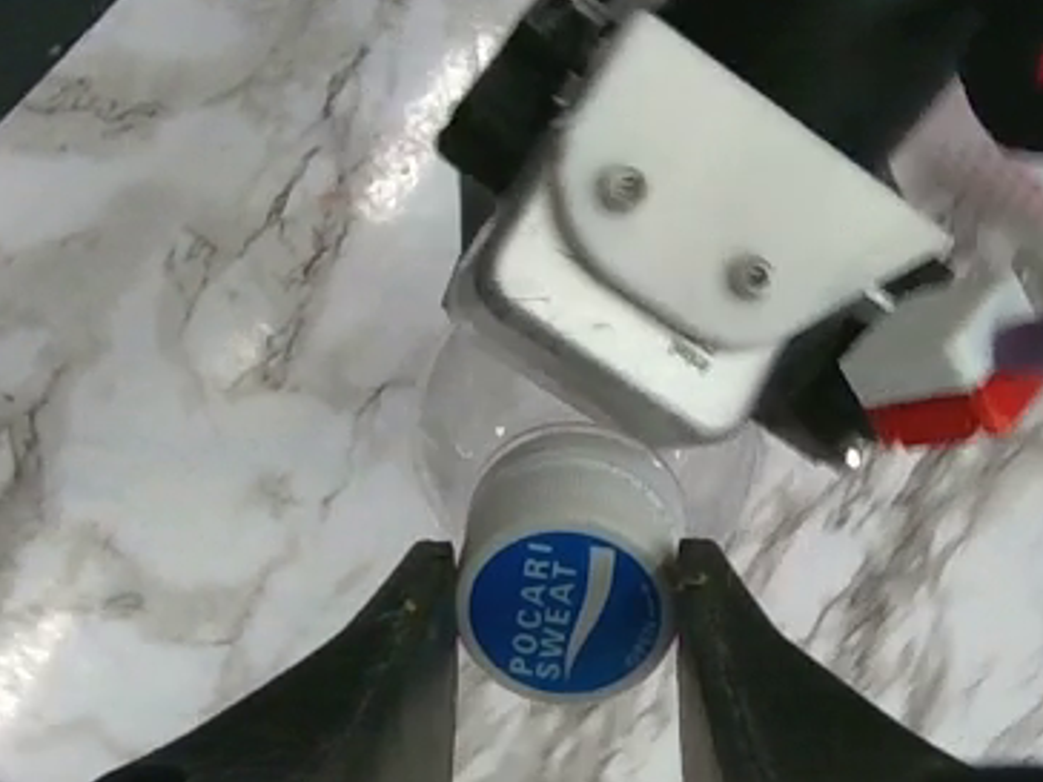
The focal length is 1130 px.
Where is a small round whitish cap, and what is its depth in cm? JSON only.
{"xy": [574, 522], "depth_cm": 13.4}
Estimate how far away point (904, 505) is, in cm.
53.6
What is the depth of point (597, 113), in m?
0.14
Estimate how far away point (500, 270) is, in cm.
13.9
